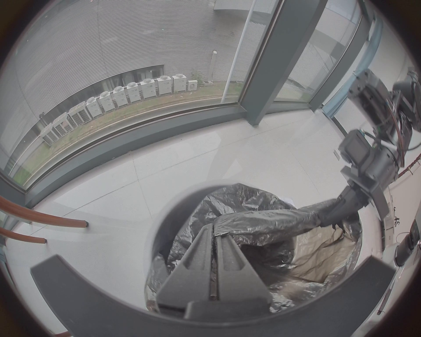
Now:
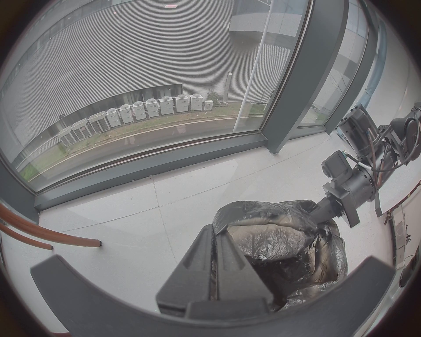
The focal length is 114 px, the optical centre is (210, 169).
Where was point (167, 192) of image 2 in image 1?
[146, 165]
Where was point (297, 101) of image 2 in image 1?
[274, 71]
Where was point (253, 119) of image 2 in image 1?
[231, 91]
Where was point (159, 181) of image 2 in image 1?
[138, 156]
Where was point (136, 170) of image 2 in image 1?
[114, 147]
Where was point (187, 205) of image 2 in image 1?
[165, 176]
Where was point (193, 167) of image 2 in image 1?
[171, 140]
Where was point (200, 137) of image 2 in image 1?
[177, 111]
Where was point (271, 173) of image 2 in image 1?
[250, 144]
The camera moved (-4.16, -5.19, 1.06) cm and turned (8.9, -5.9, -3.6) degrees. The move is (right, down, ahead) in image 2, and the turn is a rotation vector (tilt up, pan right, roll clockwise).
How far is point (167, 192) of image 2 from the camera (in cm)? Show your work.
In image 1: (146, 165)
Lens distortion: too large to triangulate
Depth ≈ 42.1 cm
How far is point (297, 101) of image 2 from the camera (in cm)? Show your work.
In image 1: (274, 71)
Lens distortion: too large to triangulate
Depth ≈ 39.4 cm
